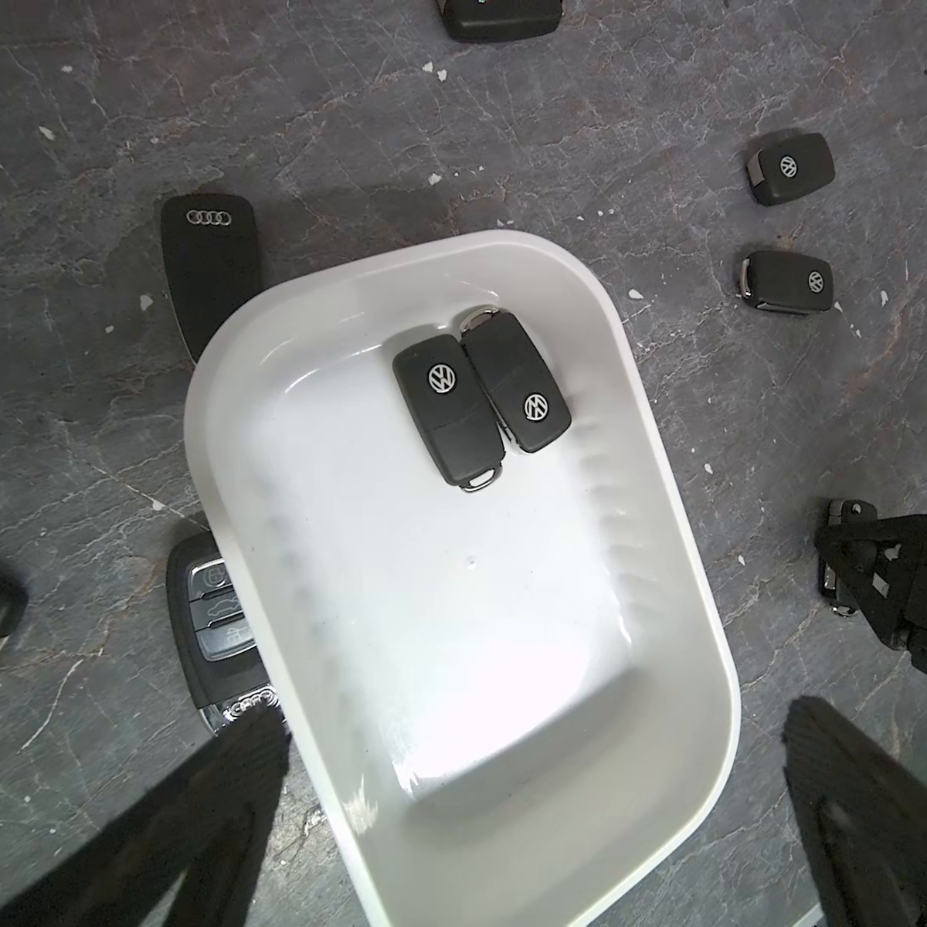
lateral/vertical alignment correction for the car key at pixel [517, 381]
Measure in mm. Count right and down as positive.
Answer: [-8, -1]
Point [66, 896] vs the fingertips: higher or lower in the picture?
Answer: lower
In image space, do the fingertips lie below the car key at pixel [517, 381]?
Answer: yes
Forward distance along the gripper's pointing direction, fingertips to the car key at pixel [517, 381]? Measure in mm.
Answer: 172
